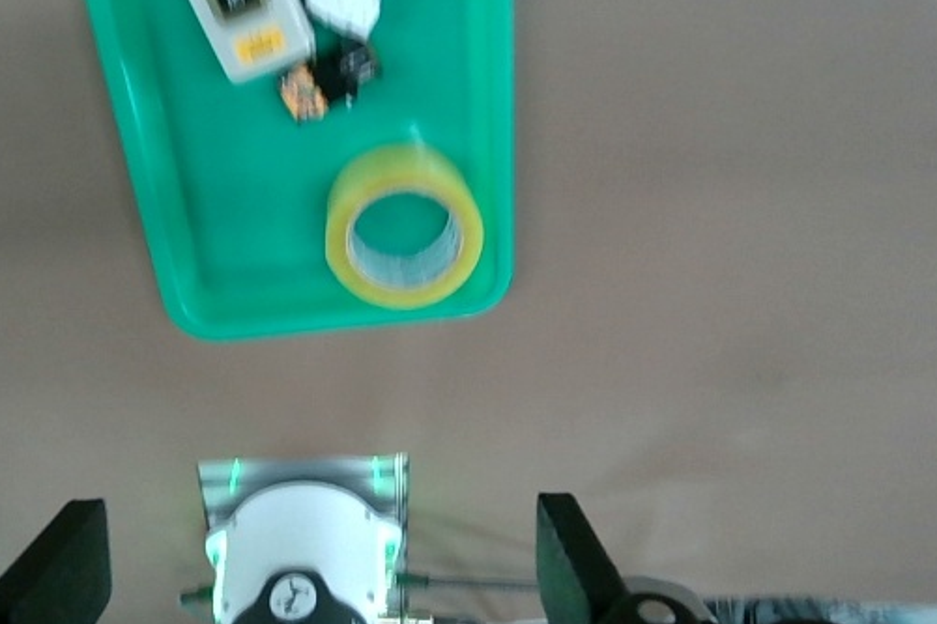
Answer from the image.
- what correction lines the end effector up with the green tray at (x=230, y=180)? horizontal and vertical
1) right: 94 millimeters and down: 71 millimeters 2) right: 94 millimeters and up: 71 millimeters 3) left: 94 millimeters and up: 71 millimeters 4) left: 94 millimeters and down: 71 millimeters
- 3
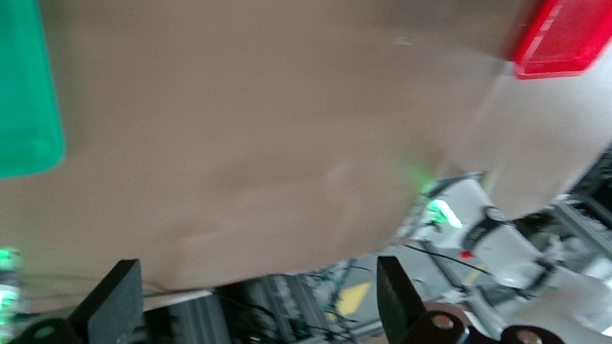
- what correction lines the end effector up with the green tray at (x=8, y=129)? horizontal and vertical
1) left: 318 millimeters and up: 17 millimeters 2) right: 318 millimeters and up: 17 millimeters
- 1
